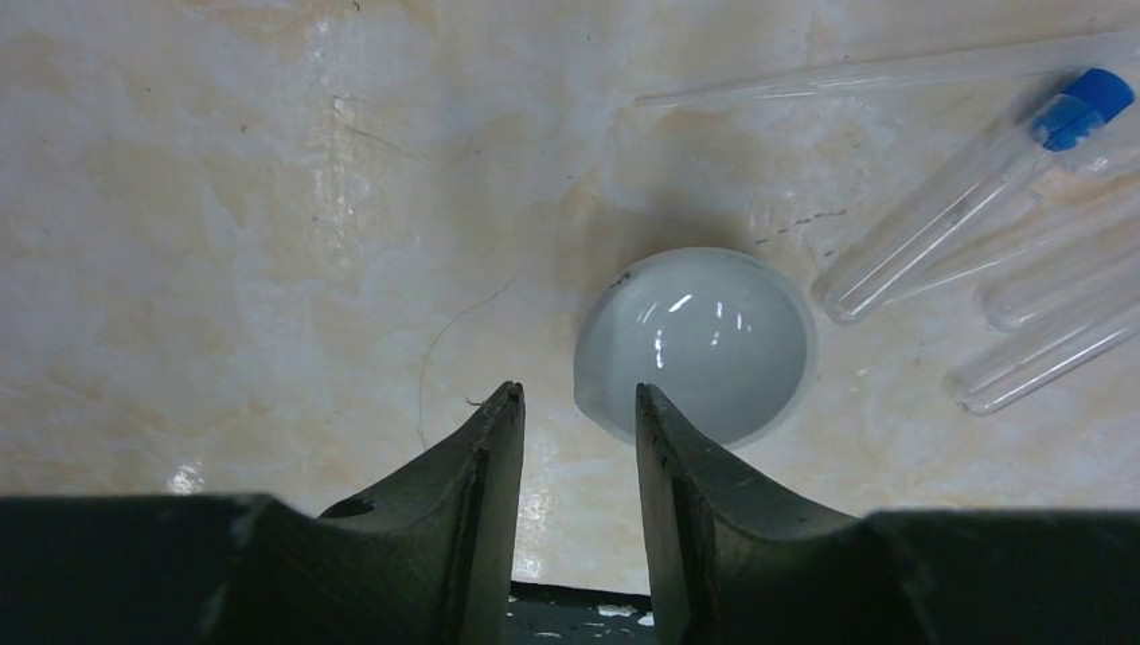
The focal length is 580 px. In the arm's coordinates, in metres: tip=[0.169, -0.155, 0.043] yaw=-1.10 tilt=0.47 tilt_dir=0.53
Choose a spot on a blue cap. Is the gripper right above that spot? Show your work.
Blue cap: at (1098, 94)
Where the gripper would land: (580, 376)
Offset right in the picture ≈ 0.123 m
Offset up in the picture ≈ 0.073 m
Picture right, in the arm's axes = (cos(yaw), sin(yaw)) = (cos(-1.10), sin(-1.10)) = (0.454, -0.891)
Picture up, in the arm's axes = (-sin(yaw), cos(yaw)) = (0.891, 0.454)
Move = offset right × picture right + offset up × picture up = 0.123 × (0.454, -0.891) + 0.073 × (0.891, 0.454) = (0.121, -0.076) m
Goal = tip + move = (0.169, -0.155) + (0.121, -0.076) = (0.290, -0.231) m
Length of the move = √(0.121² + (-0.076)²) = 0.143 m
Lined up (within 0.02 m)? 0.143 ≥ 0.02, so no
